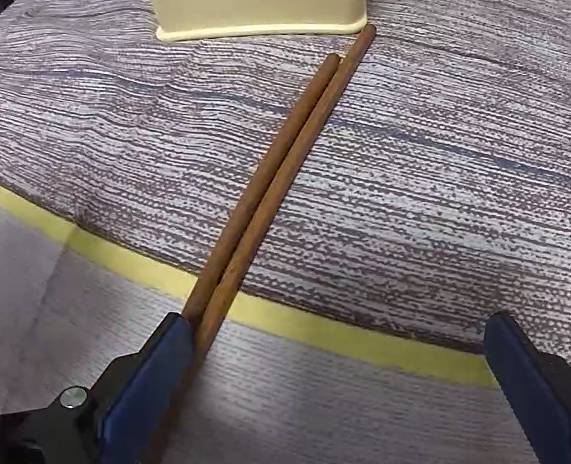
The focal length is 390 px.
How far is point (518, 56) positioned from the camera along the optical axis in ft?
0.590

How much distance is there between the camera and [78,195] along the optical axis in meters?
0.161

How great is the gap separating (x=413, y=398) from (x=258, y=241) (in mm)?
76

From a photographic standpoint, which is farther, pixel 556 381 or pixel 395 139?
pixel 395 139

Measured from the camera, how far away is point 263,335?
0.410 feet

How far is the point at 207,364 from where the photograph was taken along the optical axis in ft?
0.400

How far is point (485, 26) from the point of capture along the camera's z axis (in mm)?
199

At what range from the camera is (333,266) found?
5.27 inches

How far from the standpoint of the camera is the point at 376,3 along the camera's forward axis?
217 millimetres

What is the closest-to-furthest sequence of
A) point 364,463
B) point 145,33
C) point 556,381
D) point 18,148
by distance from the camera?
point 556,381
point 364,463
point 18,148
point 145,33

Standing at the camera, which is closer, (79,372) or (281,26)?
(79,372)

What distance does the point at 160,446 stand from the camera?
109mm

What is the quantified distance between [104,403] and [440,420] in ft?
0.311

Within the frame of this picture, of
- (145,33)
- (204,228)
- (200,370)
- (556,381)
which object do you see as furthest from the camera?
(145,33)

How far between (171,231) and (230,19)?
0.443 feet

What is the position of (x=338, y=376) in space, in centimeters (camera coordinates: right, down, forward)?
(1.6, 4.6, 11.6)

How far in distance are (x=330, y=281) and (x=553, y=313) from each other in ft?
0.271

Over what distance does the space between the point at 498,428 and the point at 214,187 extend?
0.137m

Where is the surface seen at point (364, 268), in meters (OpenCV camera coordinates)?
(0.027, 0.013, 0.132)

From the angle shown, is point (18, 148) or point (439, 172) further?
point (18, 148)

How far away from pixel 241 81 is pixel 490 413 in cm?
17.9

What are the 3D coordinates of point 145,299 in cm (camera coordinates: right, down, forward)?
(-5.2, 2.5, 13.5)

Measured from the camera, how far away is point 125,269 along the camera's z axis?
5.59 inches
